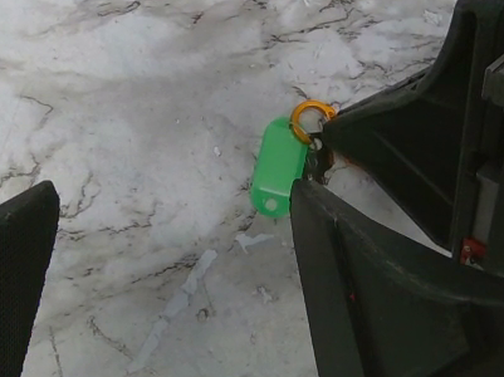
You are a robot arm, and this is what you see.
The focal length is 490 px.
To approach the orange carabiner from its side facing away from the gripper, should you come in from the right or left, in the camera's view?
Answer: right
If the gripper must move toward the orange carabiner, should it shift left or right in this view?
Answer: right
